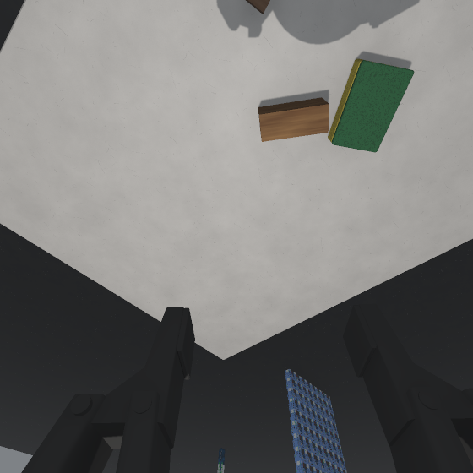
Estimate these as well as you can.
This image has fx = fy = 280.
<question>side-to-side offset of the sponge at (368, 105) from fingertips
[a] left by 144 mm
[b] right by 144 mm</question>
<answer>[b]</answer>
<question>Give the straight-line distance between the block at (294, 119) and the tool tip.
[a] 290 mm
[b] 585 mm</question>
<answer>[a]</answer>
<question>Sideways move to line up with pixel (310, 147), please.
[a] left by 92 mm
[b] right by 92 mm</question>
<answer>[b]</answer>
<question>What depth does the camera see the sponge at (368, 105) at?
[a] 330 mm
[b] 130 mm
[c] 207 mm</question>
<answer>[a]</answer>
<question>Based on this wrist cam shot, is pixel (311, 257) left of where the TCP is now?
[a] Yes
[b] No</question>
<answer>[b]</answer>
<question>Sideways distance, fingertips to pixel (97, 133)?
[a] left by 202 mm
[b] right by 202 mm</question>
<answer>[a]</answer>
